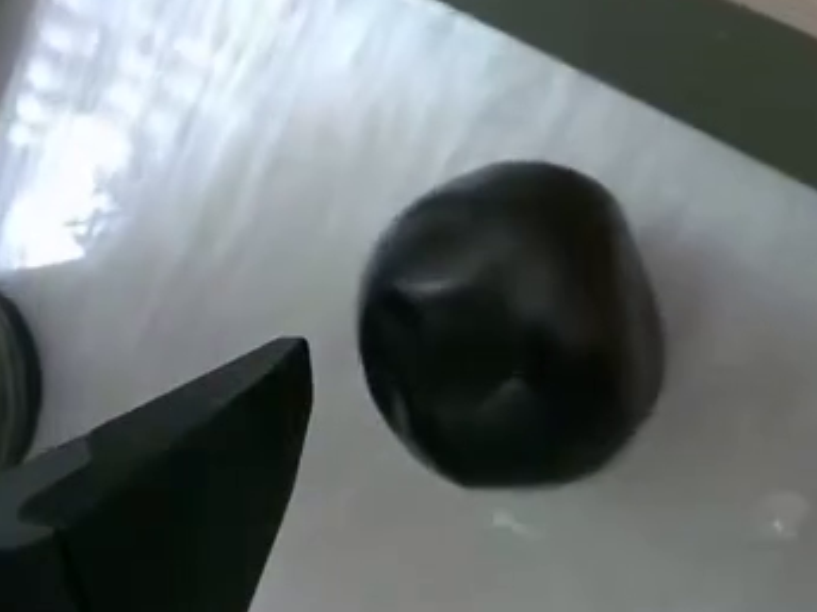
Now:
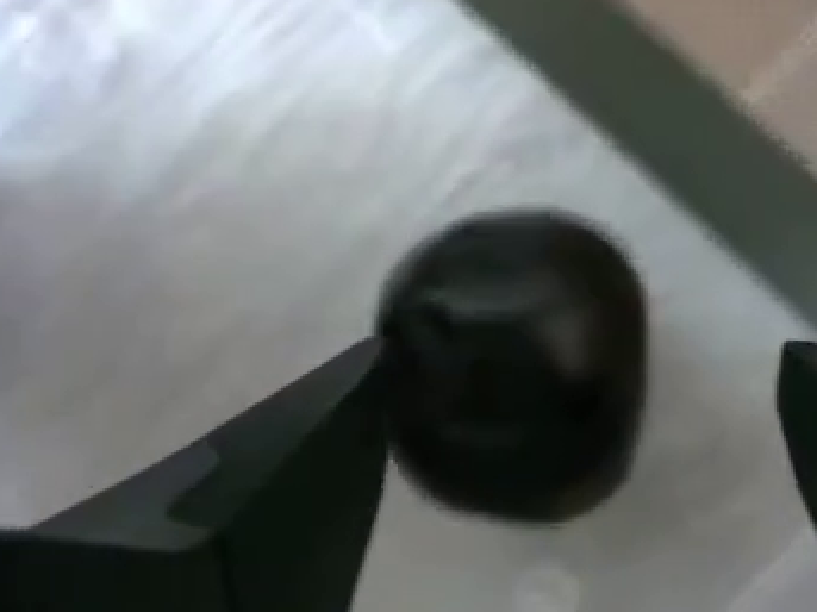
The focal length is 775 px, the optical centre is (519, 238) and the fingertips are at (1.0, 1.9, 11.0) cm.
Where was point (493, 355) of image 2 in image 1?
[460, 331]
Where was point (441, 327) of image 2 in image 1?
[401, 312]
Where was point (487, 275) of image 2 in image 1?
[442, 247]
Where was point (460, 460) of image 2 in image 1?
[462, 441]
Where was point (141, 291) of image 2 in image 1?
[209, 342]
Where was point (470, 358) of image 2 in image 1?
[436, 339]
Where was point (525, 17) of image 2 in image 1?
out of view
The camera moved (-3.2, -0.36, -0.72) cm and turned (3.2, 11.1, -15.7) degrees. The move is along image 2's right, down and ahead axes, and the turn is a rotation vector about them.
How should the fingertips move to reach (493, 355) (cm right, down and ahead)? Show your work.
In image 1: (460, 331)
Lens distortion: small
Corrected for the turn = (460, 331) rotated by (-3.2, -11.1, 15.7) degrees = (275, 338)
Shift in x = 275 − 493 = -218 px
Pixels from centre = 275 − 519 = -244 px
Depth = (focal length × move right − pixels from centre × move ahead) / shift = (775 × (-3.2) − (-244) × (-0.72)) / (-218) = (-2480 − 175.68) / (-218) = -2655.68 / (-218) = 12.2 cm
Right of the camera = (x − centre x) × depth / focal length = (493 − 519) × 12.2 / 775 = -0.4 cm
Down from the camera = (y − centre y) × depth / focal length = (355 − 238) × 12.2 / 775 = 1.8 cm
From the fingertips = (right, down, depth) − fingertips = (-0.4, 1.8, 12.2) − (1.0, 1.9, 11.0) = (-1.4, -0.1, 1.2) cm
Would closing now pinch that exact spot? maybe
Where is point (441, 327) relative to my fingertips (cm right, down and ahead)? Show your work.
In image 1: (401, 312)
Lens distortion: small
Corrected for the turn = (401, 312) rotated by (-3.2, -11.1, 15.7) degrees = (218, 302)
Shift in x = 218 − 441 = -223 px
Pixels from centre = 218 − 519 = -301 px
Depth = (focal length × move right − pixels from centre × move ahead) / shift = (775 × (-3.2) − (-301) × (-0.72)) / (-223) = (-2480 − 216.72) / (-223) = -2696.72 / (-223) = 12.1 cm
Right of the camera = (x − centre x) × depth / focal length = (441 − 519) × 12.1 / 775 = -1.2 cm
Down from the camera = (y − centre y) × depth / focal length = (327 − 238) × 12.1 / 775 = 1.4 cm
From the fingertips = (right, down, depth) − fingertips = (-1.2, 1.4, 12.1) − (1.0, 1.9, 11.0) = (-2.2, -0.5, 1.1) cm
Would closing now pinch that exact spot? maybe
